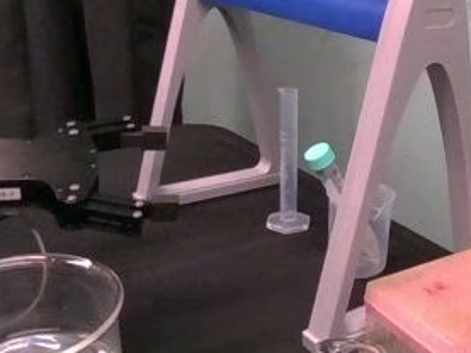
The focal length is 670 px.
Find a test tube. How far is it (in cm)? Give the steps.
Location: (288, 221)
Endpoints: (286, 233), (297, 112)
Span in the image = sqrt((297 - 286)^2 + (233 - 112)^2) = 121 px
Physical span ≈ 11.5 cm
Depth = focal length * physical span / span in the image = 670 * 11.5 / 121 = 63.7 cm
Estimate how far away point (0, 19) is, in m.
1.111
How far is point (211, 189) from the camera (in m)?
0.685
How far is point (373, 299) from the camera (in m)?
0.434
